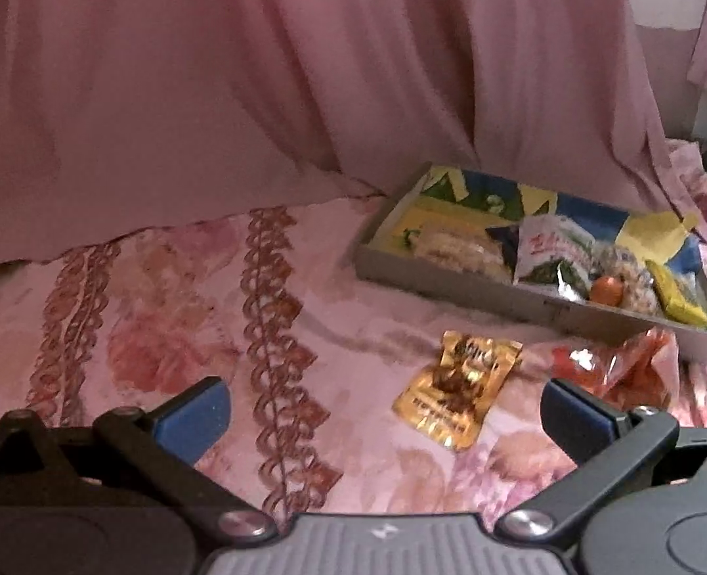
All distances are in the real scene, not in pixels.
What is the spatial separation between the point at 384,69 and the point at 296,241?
0.264m

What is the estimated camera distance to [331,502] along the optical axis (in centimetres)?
27.2

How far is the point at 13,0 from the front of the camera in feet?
1.102

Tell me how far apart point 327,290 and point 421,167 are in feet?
0.837

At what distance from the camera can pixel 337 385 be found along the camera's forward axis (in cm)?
34.6

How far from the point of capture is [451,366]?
0.355 meters

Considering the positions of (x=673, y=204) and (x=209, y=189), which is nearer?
(x=209, y=189)

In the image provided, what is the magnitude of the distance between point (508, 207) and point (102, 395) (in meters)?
0.499

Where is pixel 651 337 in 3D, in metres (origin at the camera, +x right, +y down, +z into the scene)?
(0.225, 0.041, 0.319)

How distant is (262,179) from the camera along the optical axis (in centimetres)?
56.3

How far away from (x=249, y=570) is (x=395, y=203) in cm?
49.8

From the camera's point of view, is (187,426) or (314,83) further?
(314,83)

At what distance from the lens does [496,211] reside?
1.906ft

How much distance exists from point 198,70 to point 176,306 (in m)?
0.320

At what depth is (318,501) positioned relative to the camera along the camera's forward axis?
0.271 metres

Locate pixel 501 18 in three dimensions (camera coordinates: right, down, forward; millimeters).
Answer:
(193, -358, 556)

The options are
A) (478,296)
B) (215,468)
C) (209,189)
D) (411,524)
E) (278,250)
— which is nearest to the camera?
(411,524)

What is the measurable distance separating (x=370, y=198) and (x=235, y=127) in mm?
194

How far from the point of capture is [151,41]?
1.608 feet

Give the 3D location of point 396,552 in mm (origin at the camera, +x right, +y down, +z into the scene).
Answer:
(5, 34, 56)

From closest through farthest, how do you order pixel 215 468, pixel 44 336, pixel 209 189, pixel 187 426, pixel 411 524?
pixel 411 524 < pixel 187 426 < pixel 215 468 < pixel 44 336 < pixel 209 189

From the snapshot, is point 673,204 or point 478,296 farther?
point 673,204

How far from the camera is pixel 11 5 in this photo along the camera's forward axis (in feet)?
1.103
